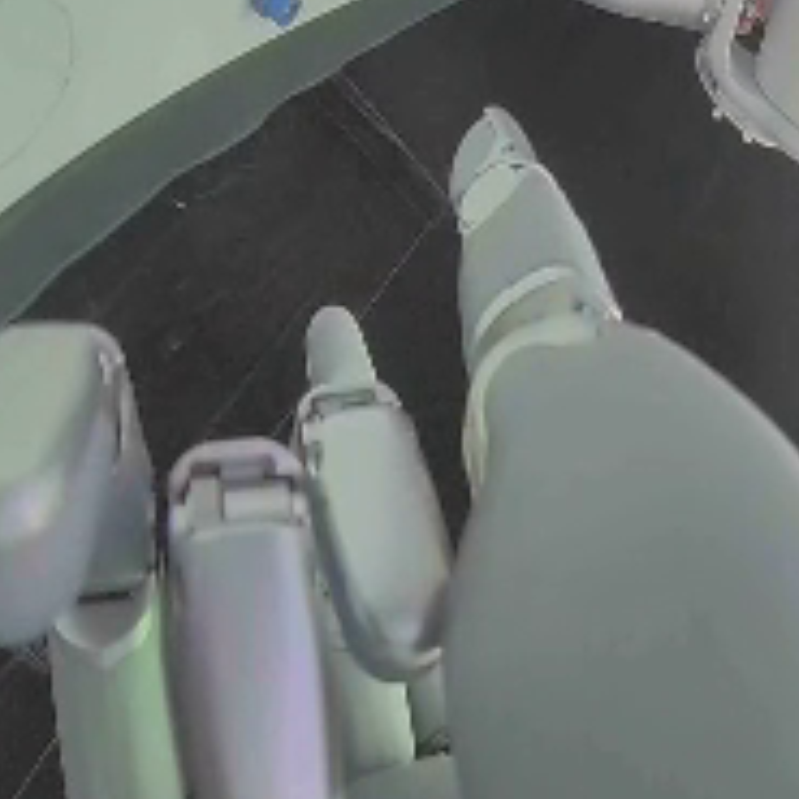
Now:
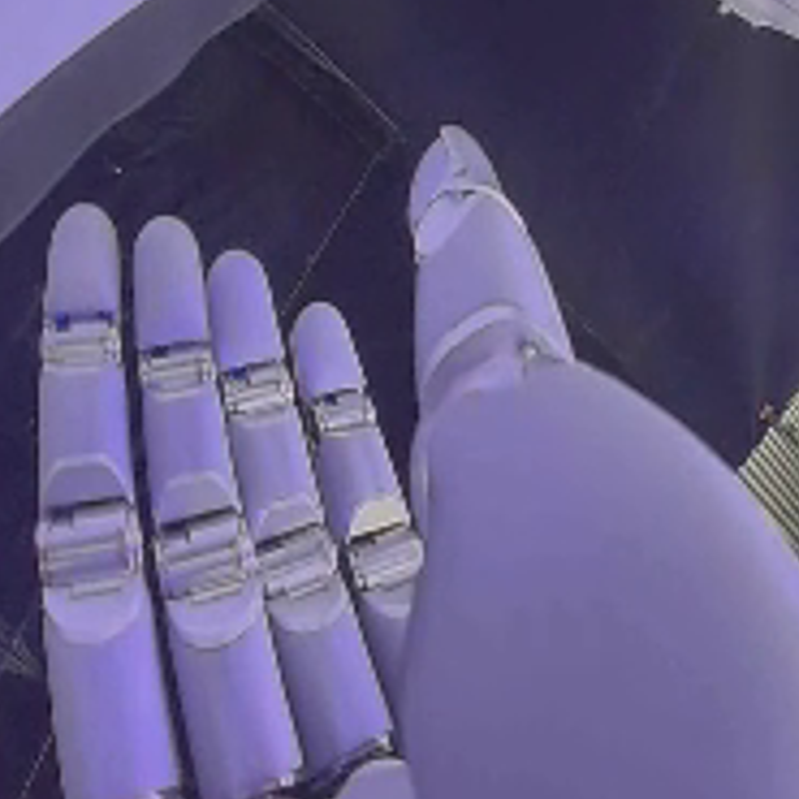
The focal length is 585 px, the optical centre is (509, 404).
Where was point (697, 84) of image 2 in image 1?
[742, 189]
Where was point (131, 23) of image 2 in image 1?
[219, 78]
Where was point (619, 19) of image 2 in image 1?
[670, 120]
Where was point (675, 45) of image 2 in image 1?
[723, 149]
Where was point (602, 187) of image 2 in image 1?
[644, 282]
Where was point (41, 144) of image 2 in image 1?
[127, 175]
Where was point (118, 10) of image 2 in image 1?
[209, 66]
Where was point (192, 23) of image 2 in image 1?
[272, 85]
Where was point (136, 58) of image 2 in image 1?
[219, 110]
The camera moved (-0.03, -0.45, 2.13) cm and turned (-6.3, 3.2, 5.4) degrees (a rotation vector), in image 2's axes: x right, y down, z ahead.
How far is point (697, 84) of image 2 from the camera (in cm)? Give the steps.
Same point in image 1: (742, 189)
Lens distortion: too large to triangulate
Depth by eye ~ 94.2 cm
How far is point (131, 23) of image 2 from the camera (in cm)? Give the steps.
Same point in image 1: (219, 78)
Lens distortion: too large to triangulate
Depth by eye ~ 23.2 cm
